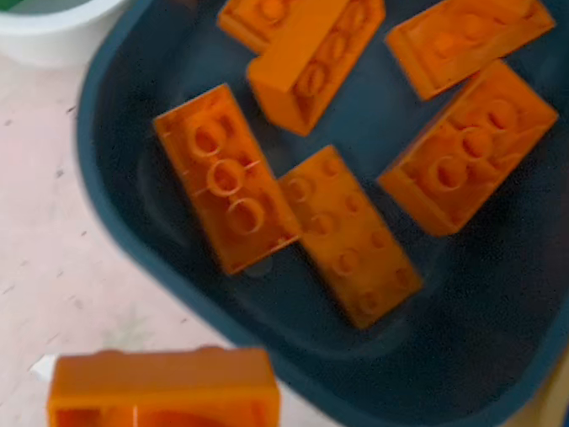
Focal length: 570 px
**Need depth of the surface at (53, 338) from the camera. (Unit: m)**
0.221 metres.

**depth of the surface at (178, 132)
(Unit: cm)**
22.2 centimetres.

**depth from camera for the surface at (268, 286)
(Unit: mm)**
241 millimetres.

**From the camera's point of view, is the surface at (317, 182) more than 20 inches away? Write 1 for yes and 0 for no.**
0

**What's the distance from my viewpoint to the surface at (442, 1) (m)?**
0.275 metres.

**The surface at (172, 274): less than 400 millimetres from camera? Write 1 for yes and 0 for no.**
1

